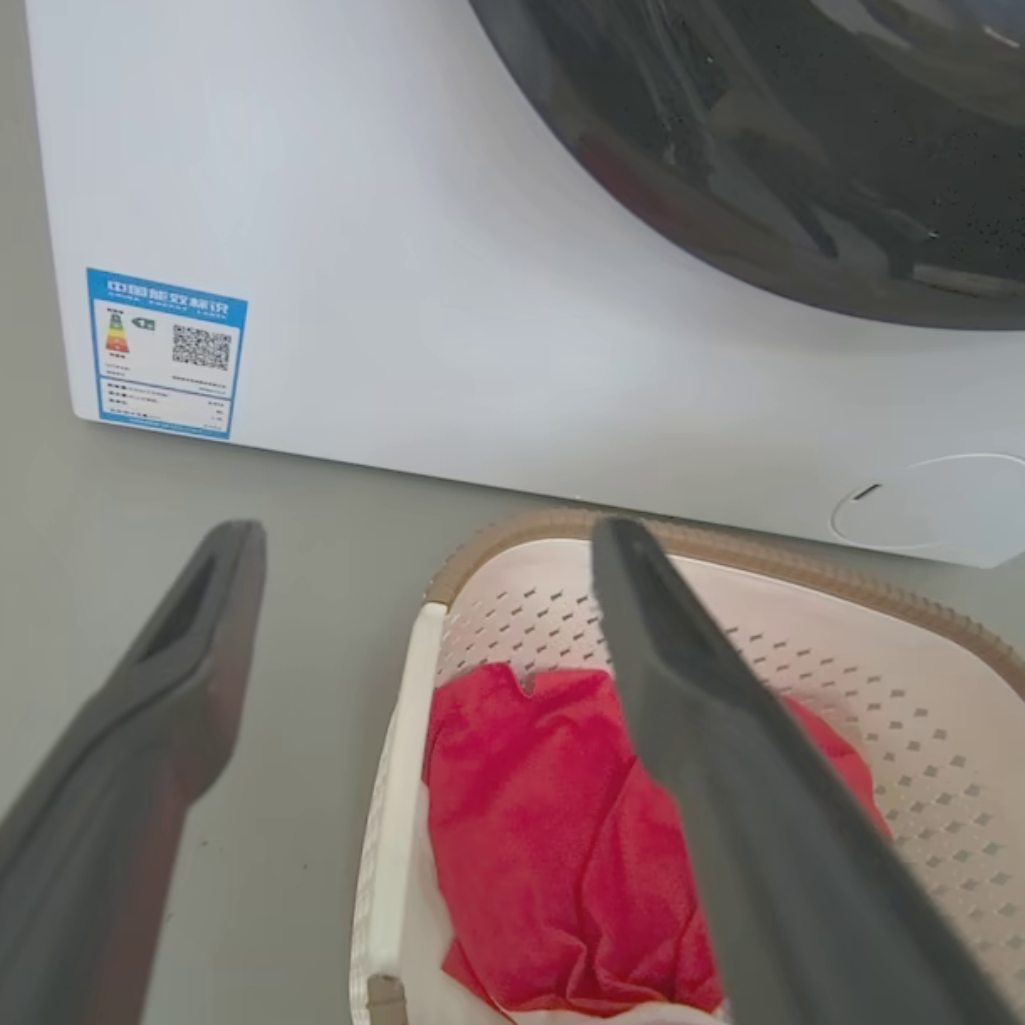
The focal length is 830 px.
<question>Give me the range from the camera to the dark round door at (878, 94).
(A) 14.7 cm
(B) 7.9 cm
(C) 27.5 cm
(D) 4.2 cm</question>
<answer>C</answer>
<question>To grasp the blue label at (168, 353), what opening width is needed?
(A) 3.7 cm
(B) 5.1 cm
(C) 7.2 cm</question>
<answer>C</answer>
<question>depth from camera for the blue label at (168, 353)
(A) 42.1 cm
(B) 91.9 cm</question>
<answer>A</answer>
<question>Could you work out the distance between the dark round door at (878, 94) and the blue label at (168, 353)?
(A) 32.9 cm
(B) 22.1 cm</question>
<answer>A</answer>
